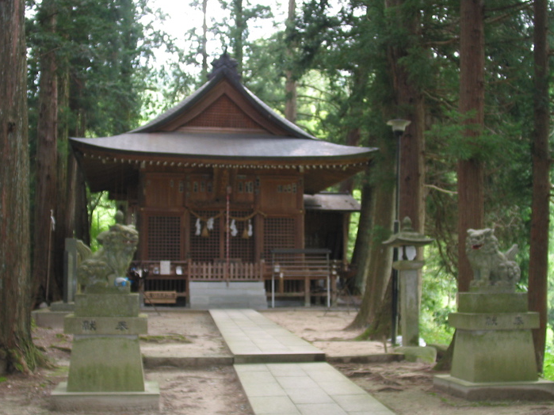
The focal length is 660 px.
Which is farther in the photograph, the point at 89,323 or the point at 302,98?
the point at 302,98

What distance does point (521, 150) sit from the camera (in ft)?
30.2

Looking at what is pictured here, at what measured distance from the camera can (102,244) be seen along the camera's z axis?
22.3 ft

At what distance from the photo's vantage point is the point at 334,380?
7800 millimetres

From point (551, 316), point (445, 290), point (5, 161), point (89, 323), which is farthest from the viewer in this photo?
point (551, 316)

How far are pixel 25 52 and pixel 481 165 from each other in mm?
6055

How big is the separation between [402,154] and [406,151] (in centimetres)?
10

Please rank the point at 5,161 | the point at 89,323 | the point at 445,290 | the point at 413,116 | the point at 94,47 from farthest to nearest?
the point at 445,290 > the point at 94,47 > the point at 413,116 > the point at 5,161 > the point at 89,323

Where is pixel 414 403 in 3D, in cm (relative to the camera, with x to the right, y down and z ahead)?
(143, 204, 689)

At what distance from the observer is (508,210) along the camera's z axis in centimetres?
1465

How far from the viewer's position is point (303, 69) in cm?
1622

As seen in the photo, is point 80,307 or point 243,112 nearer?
point 80,307

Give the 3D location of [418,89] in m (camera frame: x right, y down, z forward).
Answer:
(2.54, -2.13, 11.91)

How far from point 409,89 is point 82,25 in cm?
656

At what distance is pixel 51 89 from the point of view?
51.5 ft

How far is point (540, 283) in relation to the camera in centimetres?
899

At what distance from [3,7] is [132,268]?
387 inches

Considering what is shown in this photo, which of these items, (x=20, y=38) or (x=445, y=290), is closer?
(x=20, y=38)

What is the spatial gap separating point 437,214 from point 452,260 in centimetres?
129

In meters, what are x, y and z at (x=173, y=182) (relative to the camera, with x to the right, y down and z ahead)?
(-3.05, -0.73, 19.23)

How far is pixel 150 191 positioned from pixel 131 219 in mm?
3665

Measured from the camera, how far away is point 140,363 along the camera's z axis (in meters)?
6.59

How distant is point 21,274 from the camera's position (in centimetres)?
821
